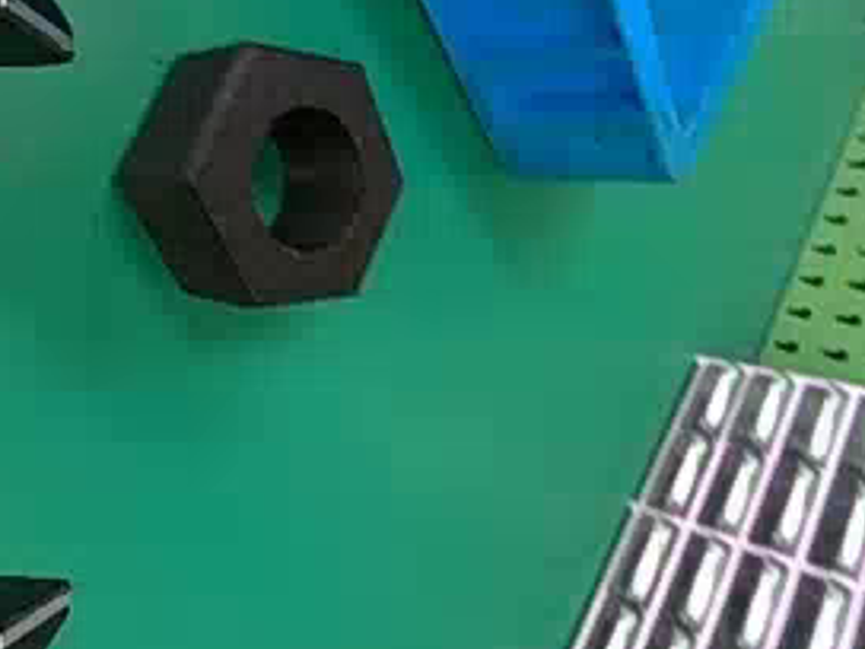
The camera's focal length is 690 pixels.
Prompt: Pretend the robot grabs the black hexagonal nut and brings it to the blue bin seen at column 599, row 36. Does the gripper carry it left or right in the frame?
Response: right

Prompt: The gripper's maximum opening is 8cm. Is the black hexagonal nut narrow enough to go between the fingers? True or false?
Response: false

